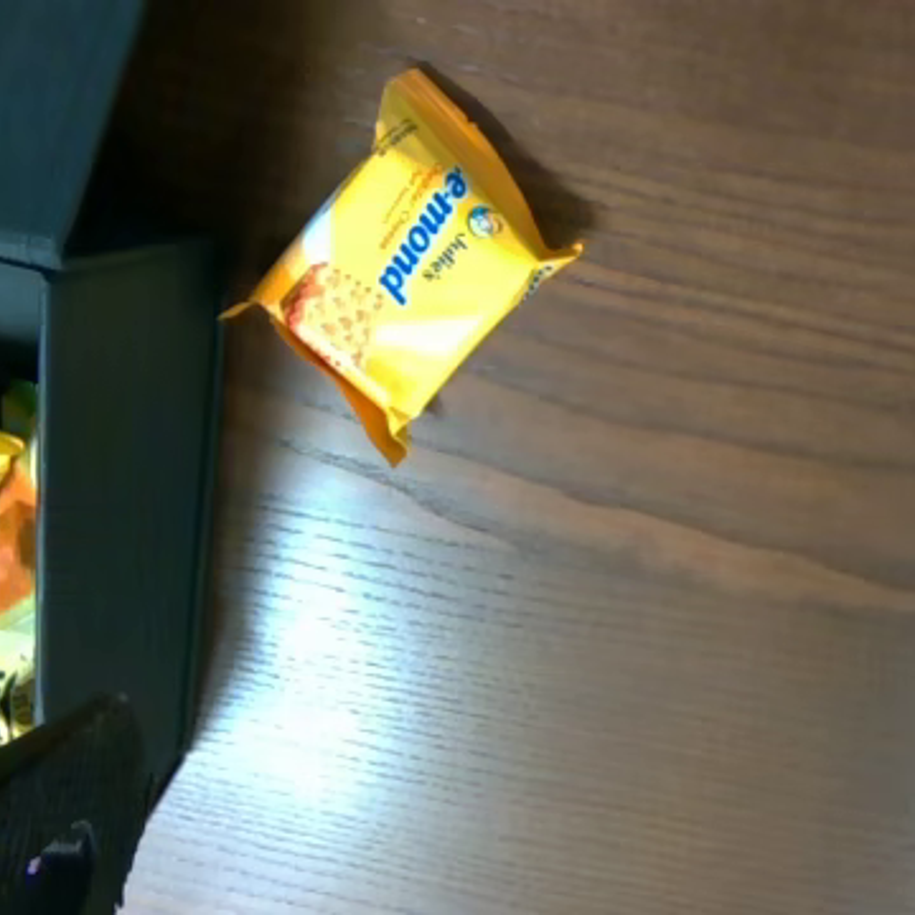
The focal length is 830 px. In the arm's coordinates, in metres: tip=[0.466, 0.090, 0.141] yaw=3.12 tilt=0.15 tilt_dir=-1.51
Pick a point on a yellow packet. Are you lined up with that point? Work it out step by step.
Yellow packet: pixel (418, 257)
Spot straight below the gripper: (541, 433)
Gap right in the picture ≈ -0.030 m
Gap up in the picture ≈ 0.050 m
Picture right, in the arm's axes = (cos(yaw), sin(yaw)) = (cos(3.12), sin(3.12)) = (-1.000, 0.022)
Picture up, in the arm's axes = (-sin(yaw), cos(yaw)) = (-0.022, -1.000)
Move = gap right × picture right + gap up × picture up = -0.030 × (-1.000, 0.022) + 0.050 × (-0.022, -1.000) = (0.029, -0.051) m
New position = tip + move = (0.466, 0.090) + (0.029, -0.051) = (0.495, 0.039) m
Distance to move = √(0.029² + (-0.051)²) = 0.059 m
Lined up (within 0.02 m)? 0.059 ≥ 0.02, so no
